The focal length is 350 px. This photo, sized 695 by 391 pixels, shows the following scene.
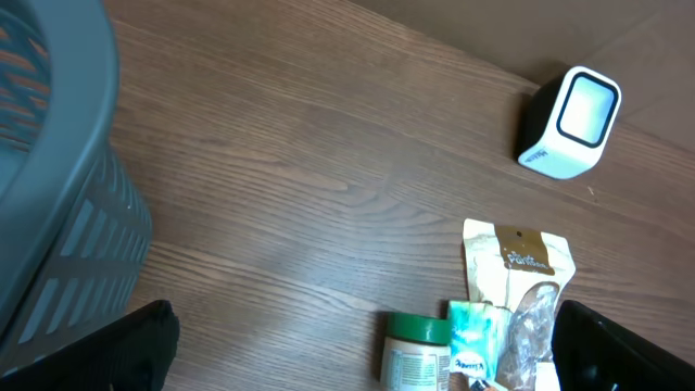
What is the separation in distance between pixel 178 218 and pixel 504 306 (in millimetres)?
382

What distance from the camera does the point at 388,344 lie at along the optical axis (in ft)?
1.170

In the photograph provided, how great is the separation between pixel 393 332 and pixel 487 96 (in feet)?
1.173

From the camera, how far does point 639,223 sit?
0.531 meters

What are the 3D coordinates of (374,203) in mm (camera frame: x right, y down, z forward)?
(29, 9, 427)

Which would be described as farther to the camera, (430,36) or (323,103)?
(430,36)

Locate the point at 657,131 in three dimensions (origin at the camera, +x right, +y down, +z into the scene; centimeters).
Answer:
(50.6, -10.6, 57.4)

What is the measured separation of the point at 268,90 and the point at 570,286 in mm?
470

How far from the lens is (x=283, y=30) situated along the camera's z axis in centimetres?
44.9

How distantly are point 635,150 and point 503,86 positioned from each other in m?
0.254

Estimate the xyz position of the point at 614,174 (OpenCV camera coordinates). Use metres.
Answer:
(0.409, -0.034, 0.540)

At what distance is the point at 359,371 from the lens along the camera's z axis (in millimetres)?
378

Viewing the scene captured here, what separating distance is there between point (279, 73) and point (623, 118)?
54.7 centimetres

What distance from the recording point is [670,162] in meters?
0.579

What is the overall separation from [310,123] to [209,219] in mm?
162

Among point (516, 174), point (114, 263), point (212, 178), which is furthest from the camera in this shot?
point (516, 174)

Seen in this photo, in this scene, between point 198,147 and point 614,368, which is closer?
point 614,368

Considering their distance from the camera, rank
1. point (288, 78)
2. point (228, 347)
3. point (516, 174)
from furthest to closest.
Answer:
point (516, 174) > point (288, 78) > point (228, 347)

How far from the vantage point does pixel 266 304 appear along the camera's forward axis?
0.369 meters

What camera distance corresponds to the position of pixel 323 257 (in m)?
0.396

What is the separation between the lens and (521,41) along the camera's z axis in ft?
1.590

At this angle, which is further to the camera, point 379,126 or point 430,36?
point 430,36

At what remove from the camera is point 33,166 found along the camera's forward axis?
11.8cm
